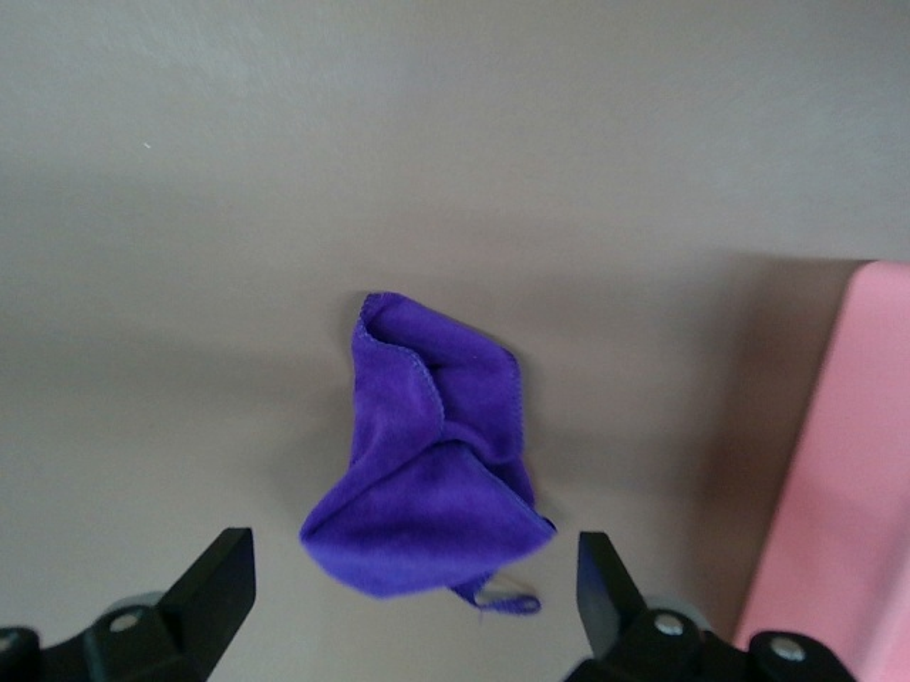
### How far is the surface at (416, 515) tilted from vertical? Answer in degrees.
57°

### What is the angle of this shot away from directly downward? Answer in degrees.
17°

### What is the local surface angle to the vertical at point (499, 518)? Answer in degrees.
76°

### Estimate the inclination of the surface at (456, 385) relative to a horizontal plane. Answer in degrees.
11°

